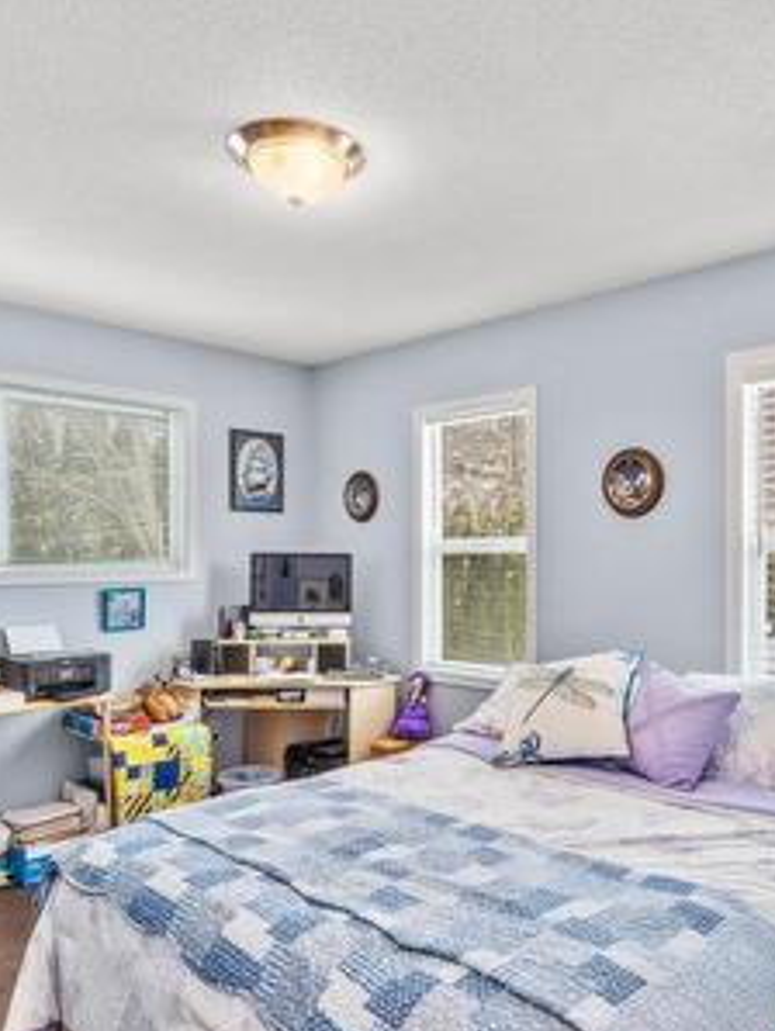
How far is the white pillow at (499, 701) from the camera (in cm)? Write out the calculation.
Opposite edges: (539, 665), (475, 735)
Physical size ≈ 37.0 cm
Size in pixels = √((539 − 475)² + (735 − 665)²) = 95 px
Focal length ≈ 820 px
Distance from the camera = focal length × physical size / size in pixels = 820 × 37.0 / 95 = 319.4 cm
